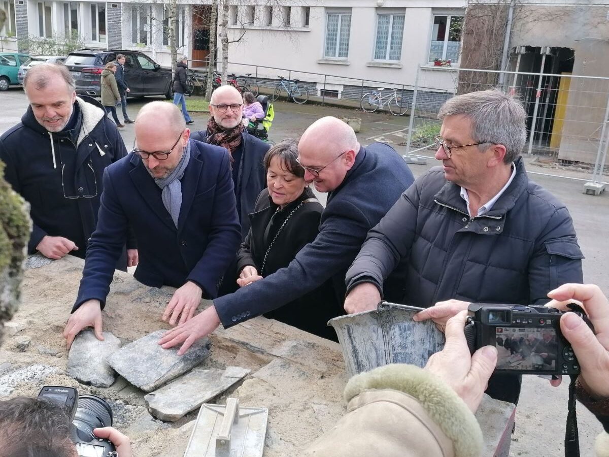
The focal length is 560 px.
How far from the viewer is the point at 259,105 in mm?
9242

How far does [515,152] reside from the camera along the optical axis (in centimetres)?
222

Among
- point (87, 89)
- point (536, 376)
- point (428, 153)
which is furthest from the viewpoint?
point (87, 89)

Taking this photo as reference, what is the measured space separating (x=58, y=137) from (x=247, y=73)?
67.0ft

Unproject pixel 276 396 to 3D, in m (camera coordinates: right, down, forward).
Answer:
(-0.10, 0.64, 2.14)

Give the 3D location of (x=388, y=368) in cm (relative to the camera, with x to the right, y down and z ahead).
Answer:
(15, 25, 102)

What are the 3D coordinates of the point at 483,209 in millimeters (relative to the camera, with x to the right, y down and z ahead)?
(703, -75, 2213)

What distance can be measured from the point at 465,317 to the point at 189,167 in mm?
1771

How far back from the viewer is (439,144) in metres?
2.40

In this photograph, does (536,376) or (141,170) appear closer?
(141,170)

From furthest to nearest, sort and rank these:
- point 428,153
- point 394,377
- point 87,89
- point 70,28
point 70,28 → point 87,89 → point 428,153 → point 394,377

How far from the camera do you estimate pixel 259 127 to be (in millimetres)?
9555

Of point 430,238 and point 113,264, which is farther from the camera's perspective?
point 113,264

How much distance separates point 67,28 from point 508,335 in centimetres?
3296

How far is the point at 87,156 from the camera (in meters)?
3.50

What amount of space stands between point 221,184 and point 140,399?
113cm

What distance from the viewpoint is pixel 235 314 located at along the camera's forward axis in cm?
242

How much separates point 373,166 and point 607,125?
352 inches

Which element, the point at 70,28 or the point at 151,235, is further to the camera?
the point at 70,28

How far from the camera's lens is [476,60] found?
12.7 meters

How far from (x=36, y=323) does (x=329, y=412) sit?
162 centimetres

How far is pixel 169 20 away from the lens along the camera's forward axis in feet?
69.7

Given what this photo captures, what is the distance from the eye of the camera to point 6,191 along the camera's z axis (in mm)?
676
